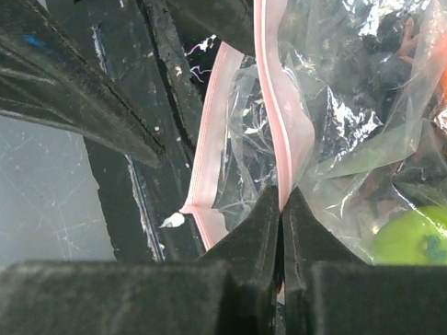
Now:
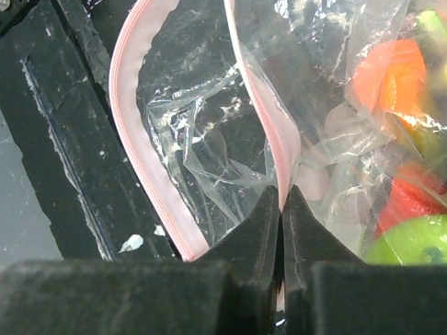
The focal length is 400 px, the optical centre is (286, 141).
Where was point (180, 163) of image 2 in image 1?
[233, 151]
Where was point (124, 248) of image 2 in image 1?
[165, 224]
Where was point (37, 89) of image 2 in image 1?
[103, 57]
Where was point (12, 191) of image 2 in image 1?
[66, 151]
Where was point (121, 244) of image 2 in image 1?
[163, 219]
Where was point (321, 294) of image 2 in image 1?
on the gripper
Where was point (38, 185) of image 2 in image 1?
[91, 149]
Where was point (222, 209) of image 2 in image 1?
hidden
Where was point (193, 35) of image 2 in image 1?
hidden
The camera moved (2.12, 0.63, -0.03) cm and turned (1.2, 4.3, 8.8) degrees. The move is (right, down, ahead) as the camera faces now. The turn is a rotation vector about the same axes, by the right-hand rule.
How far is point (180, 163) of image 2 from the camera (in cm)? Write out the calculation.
Same point in image 1: (233, 151)
Lens distortion: small
Corrected for the turn = (233, 151) rotated by (-1.2, -4.3, -8.8) degrees = (205, 170)
Parallax in x = 205 - 180 = 25 px
Pixels from centre = 205 - 286 = -81 px
Depth = (focal length × move right - pixels from centre × move ahead) / parallax = (400 × 2.12 - (-81) × (-0.03)) / 25 = (848 - 2.43) / 25 = 845.57 / 25 = 33.8 cm
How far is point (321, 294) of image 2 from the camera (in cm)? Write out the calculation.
Same point in image 1: it moves with the camera, so can't triangulate
Depth by eye ≈ 3.3 cm
